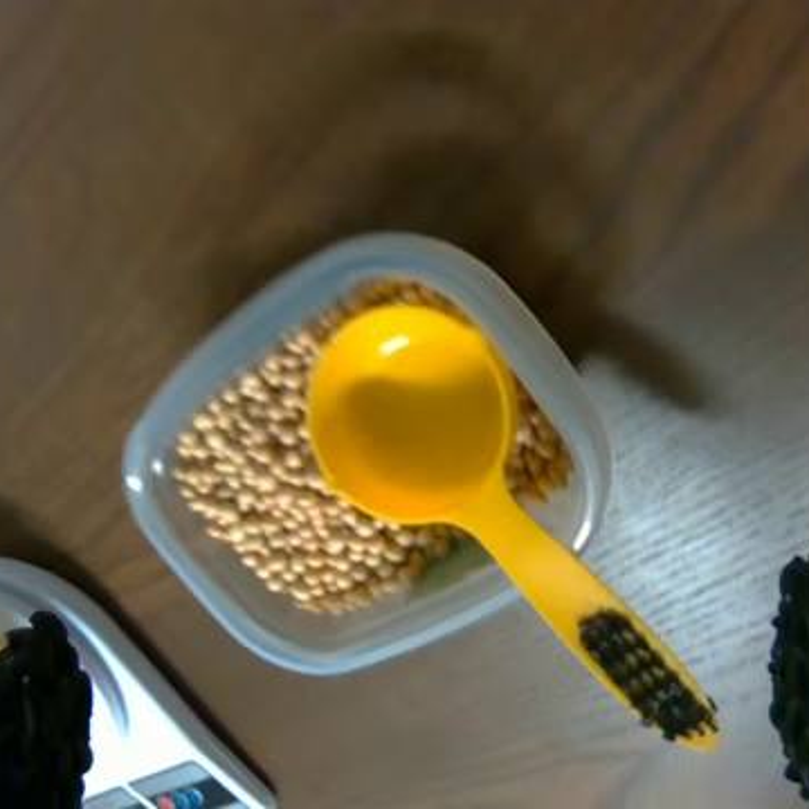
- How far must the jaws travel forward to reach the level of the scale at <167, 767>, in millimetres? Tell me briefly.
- The approach-axis offset between the TCP and the scale at <167, 767> is 217 millimetres.
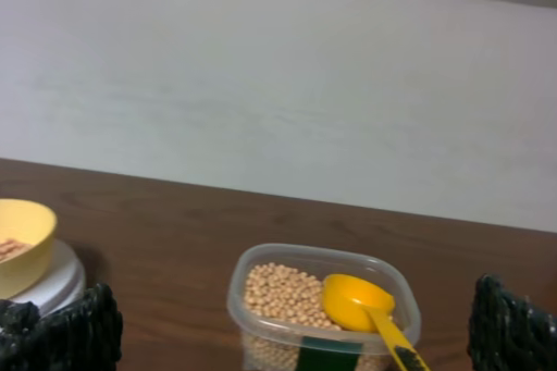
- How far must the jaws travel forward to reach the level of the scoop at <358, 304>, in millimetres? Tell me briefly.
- The approach-axis offset between the TCP and the scoop at <358, 304> is 154 millimetres.
